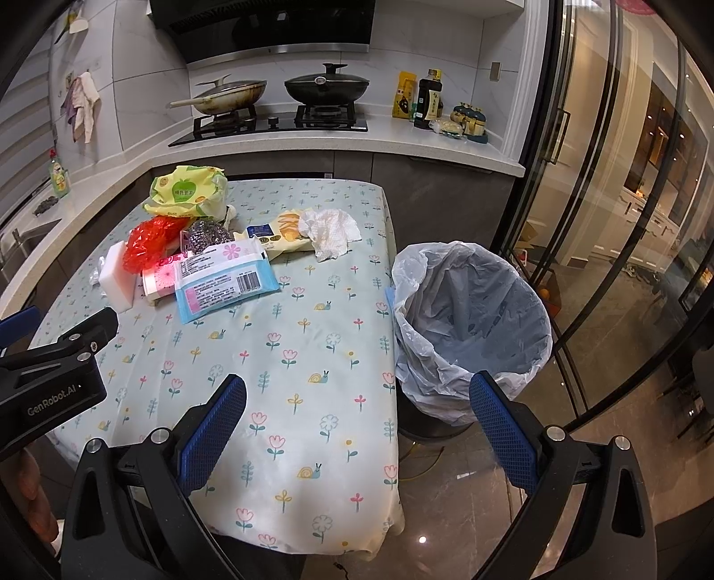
Checking: how far is the spot at pixel 428,121 from the spot at pixel 300,159 in centimetres? No need to be exact. Just the number. Answer: 54
Checking: how far is the spot at pixel 342,78 from the spot at pixel 198,336 in centimetres? No need to be exact. Just the number. Answer: 94
Checking: how far is the spot at pixel 525,194 from the spot at pixel 214,128 in centimetres? No need to be exact. Just the number. Answer: 122
Guess how far the spot at pixel 525,194 is from the lens. Give it in centimetres. No need to be exact. Just the number. Answer: 83
Which one is more distant from the lens: the spot at pixel 428,121 or the spot at pixel 342,78? Answer: spot at pixel 428,121
